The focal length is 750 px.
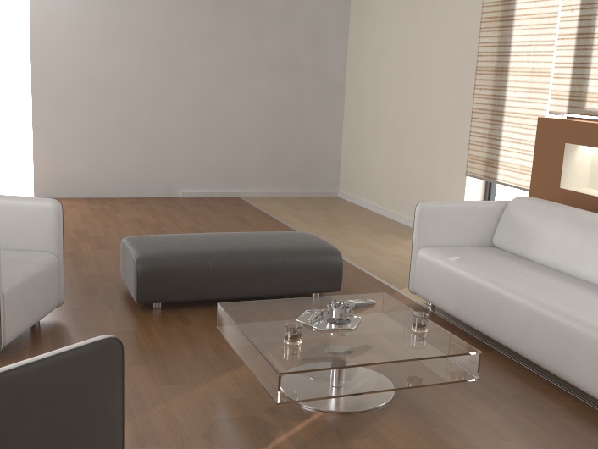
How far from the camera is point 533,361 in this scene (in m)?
3.65

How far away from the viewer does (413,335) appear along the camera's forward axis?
3.27 metres

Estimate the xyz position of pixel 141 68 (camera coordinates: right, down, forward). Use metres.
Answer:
(-1.64, -1.62, 7.97)

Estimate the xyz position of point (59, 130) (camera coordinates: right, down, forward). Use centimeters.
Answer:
(-242, -95, 781)

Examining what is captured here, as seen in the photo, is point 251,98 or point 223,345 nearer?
point 223,345

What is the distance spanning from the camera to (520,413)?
127 inches

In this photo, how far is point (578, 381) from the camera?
10.9 feet

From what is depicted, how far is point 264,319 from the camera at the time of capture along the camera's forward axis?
3.40 meters

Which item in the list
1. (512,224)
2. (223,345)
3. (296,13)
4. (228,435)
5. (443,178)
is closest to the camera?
(228,435)

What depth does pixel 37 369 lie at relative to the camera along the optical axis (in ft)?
6.17

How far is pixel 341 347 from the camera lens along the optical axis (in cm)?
308

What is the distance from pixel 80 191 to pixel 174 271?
4032 millimetres

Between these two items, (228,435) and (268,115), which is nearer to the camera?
(228,435)

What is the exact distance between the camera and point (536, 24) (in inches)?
217

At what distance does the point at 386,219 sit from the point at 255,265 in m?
3.39

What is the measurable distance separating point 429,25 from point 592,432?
15.7ft

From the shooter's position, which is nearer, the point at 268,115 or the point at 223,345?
the point at 223,345

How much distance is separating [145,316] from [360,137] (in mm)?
4681

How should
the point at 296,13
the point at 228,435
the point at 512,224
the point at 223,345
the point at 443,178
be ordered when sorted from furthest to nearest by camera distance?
the point at 296,13, the point at 443,178, the point at 512,224, the point at 223,345, the point at 228,435

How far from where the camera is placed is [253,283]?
452 centimetres

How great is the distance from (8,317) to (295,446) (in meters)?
1.56

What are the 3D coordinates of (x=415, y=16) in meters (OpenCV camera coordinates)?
(1.13, -2.01, 7.25)

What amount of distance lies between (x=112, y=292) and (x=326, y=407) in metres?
2.04
